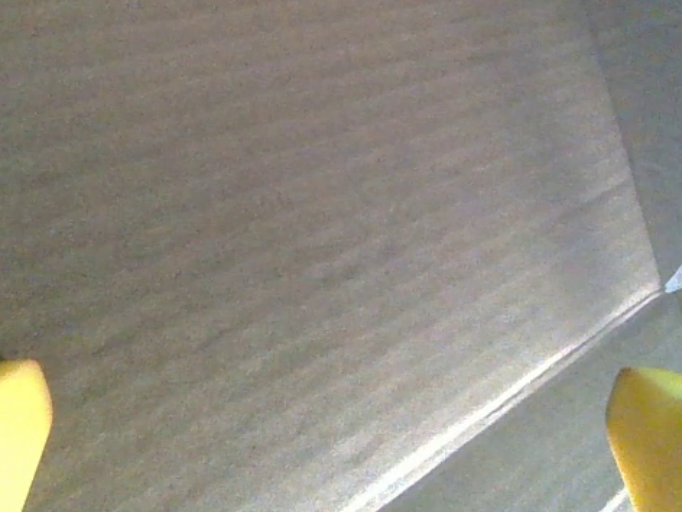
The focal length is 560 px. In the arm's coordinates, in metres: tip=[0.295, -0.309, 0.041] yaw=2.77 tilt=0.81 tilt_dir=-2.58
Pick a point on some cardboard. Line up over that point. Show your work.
Cardboard: pixel (309, 146)
Spot straight below the gripper: (255, 371)
Gap right in the image: about 0.012 m
Gap up in the image: about 0.049 m
Image right, in the arm's axes = (cos(yaw), sin(yaw)) = (cos(2.77), sin(2.77)) = (-0.932, 0.363)
Image up, in the arm's axes = (-sin(yaw), cos(yaw)) = (-0.363, -0.932)
Move = gap right * image right + gap up * image up = 0.012 * (-0.932, 0.363) + 0.049 * (-0.363, -0.932) = (-0.029, -0.041) m
Target = tip + move = (0.295, -0.309) + (-0.029, -0.041) = (0.266, -0.350) m
Distance to move = sqrt((-0.029)^2 + (-0.041)^2) = 0.050 m
Lined up to begin with (within 0.02 m)? 0.050 >= 0.02, so no
